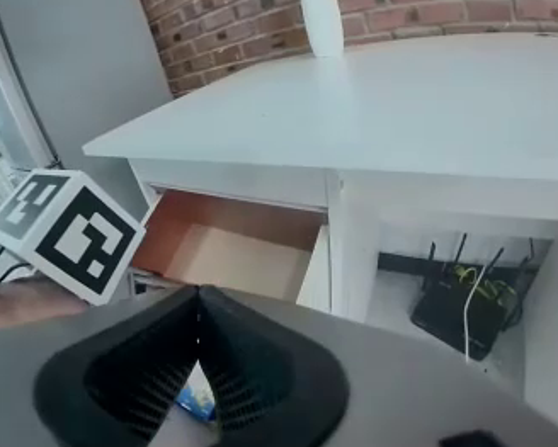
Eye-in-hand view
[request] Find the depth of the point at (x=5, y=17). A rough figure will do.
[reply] Approx. 0.25 m
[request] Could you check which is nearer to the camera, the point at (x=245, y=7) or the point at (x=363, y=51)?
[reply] The point at (x=363, y=51)
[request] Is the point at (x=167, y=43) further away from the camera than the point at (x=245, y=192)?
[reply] Yes
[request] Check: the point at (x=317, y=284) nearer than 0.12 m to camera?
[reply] No
